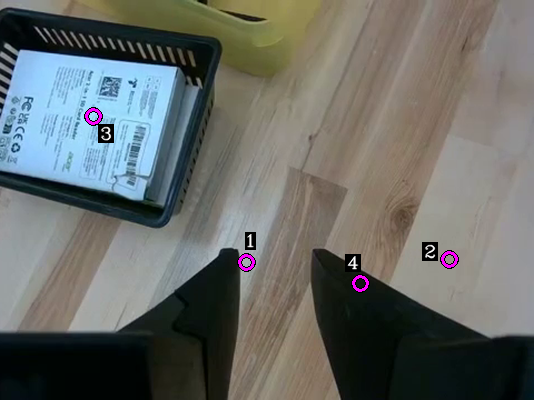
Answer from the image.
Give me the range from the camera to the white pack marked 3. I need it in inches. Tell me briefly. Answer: Somewhere near 8.6 in.
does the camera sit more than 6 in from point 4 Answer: no
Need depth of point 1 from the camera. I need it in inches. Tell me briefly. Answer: Roughly 9.1 in from the viewpoint.
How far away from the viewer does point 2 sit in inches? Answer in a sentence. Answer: The camera is 8.7 in from point 2.
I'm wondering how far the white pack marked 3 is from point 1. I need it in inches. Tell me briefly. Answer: Estimated: 5.2 in.
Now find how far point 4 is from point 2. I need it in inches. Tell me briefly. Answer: Best guess: 6.5 in.
